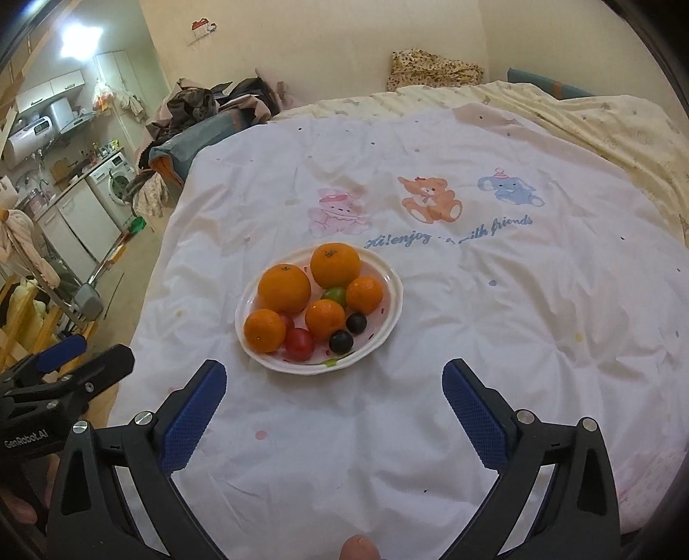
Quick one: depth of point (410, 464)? Estimated at 16.9 cm.
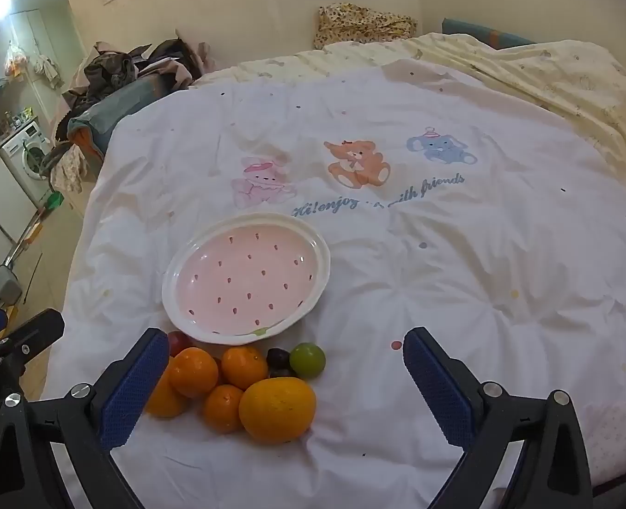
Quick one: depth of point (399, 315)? Estimated at 27.1 cm.
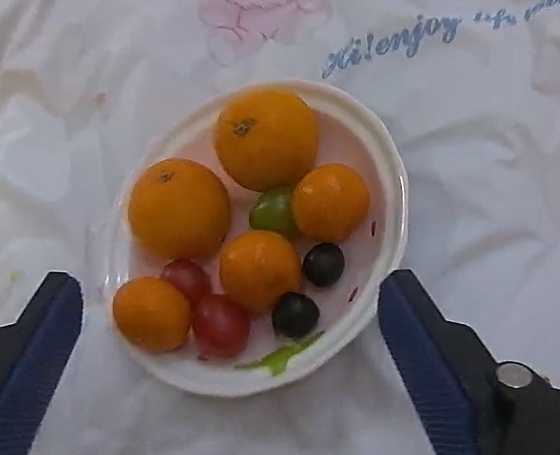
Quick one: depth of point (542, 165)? Estimated at 22.9 cm.
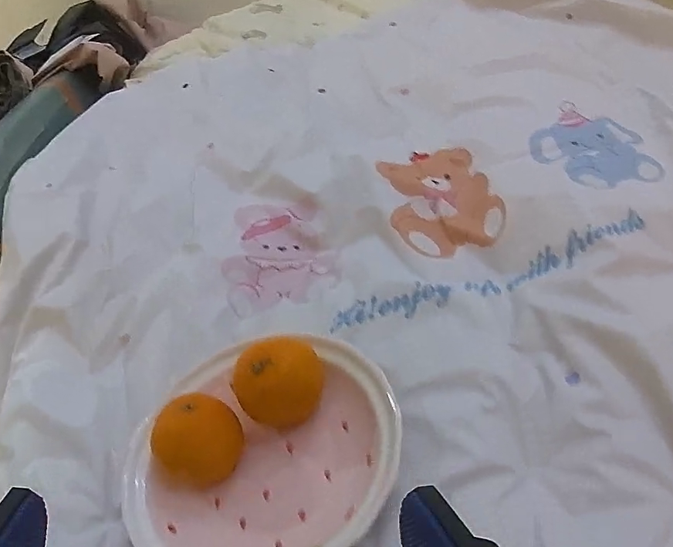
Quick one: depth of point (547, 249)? Estimated at 33.6 cm.
